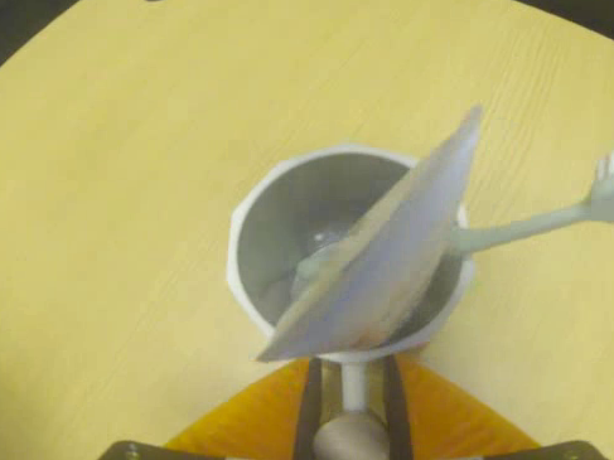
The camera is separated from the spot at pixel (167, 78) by 28 centimetres.
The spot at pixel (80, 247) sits 24 centimetres from the camera.
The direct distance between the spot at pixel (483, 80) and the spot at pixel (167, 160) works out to 23 centimetres.
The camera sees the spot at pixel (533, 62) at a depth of 27 centimetres.
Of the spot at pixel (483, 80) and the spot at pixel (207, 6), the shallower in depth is the spot at pixel (483, 80).
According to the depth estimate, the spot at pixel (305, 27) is 29 centimetres from the camera.
